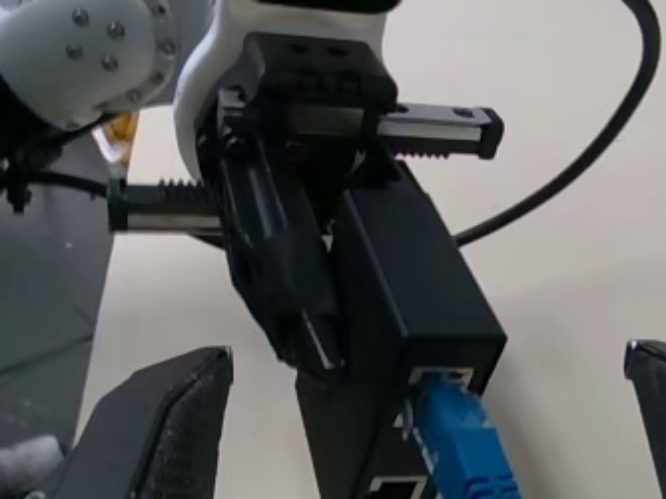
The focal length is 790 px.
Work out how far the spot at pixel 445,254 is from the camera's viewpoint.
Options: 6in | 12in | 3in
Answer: 6in
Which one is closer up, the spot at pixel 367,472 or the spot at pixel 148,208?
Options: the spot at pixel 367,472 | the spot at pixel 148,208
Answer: the spot at pixel 367,472
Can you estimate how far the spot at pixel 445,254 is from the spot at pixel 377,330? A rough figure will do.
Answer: 1in.
